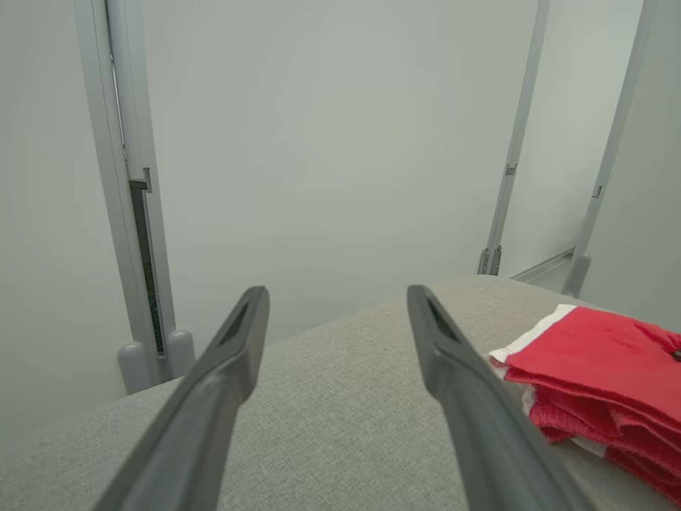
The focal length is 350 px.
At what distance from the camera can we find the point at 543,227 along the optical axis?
138.2 cm

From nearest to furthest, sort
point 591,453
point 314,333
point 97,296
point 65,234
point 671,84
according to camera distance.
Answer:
1. point 591,453
2. point 314,333
3. point 65,234
4. point 97,296
5. point 671,84

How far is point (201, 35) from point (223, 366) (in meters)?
0.542

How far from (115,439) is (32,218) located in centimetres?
34.8

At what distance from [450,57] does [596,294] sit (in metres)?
0.837

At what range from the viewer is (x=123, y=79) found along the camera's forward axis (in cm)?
44.5

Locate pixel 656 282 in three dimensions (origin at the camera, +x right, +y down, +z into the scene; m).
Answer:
(0.875, 0.075, 0.926)

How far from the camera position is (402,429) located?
23.5 cm

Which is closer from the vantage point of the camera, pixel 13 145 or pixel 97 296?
pixel 13 145

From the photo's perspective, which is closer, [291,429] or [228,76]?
[291,429]

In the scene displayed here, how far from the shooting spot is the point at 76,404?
517 millimetres

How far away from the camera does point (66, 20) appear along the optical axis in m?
0.393

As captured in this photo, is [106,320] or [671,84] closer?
[106,320]

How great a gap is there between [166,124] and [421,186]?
568mm

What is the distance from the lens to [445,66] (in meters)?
0.775

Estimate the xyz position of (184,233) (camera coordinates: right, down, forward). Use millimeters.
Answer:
(-242, -34, 545)

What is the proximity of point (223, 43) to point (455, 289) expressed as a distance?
482 millimetres

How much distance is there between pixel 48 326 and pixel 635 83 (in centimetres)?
136.8

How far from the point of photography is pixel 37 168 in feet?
1.362

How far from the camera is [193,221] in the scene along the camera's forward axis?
1.796ft

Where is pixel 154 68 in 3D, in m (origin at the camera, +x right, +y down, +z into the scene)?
(-0.242, -0.243, 0.457)

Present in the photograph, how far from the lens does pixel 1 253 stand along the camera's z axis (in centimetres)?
41.5

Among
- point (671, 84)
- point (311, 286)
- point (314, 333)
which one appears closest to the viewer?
point (314, 333)
